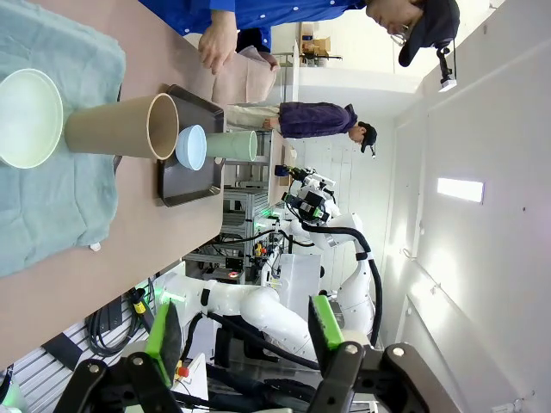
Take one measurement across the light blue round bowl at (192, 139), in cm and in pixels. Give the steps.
Physical span ≈ 10.1 cm
Edge pixels: (191, 126), (191, 169)
Span in pixels = 169 - 126 = 43 px
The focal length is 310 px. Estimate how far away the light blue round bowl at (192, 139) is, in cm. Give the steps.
Distance from the camera = focal length * physical span / span in pixels = 310 * 10.1 / 43 = 72.8 cm
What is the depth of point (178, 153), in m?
0.72
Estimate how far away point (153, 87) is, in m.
0.62
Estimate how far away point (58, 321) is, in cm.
39.1
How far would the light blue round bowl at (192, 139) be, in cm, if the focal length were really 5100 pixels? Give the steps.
Distance from the camera = focal length * physical span / span in pixels = 5100 * 10.1 / 43 = 1197.9 cm
